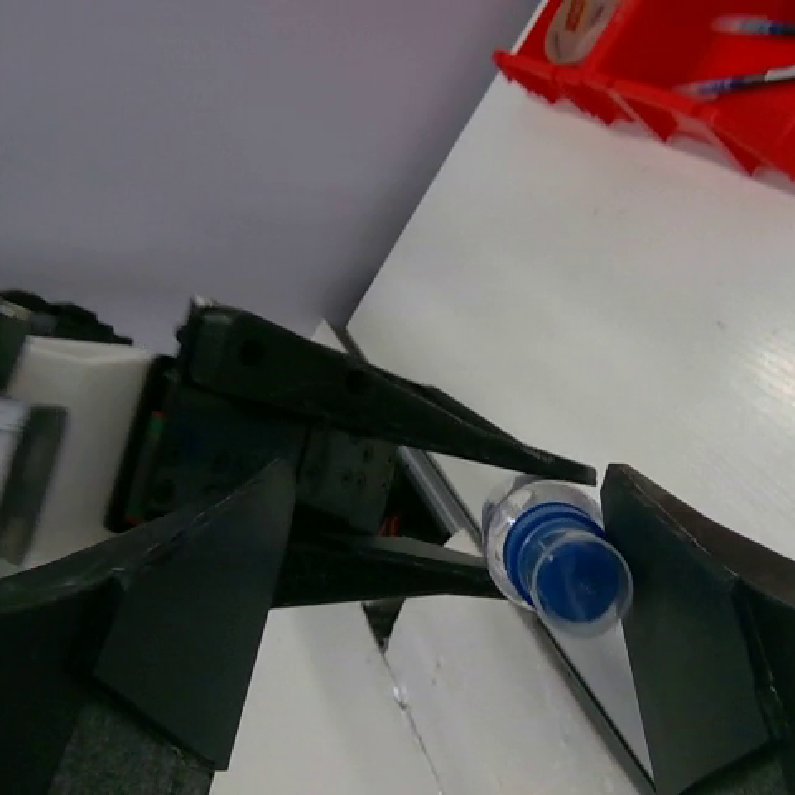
Question: Can you tell how far the blue-capped bottle is from the camera? No need to be exact. Don't use digits.
Answer: eleven centimetres

Question: What lateral correction lines the TCP up with the blue-capped bottle? No need to be exact. Don't use digits.
Answer: right two centimetres

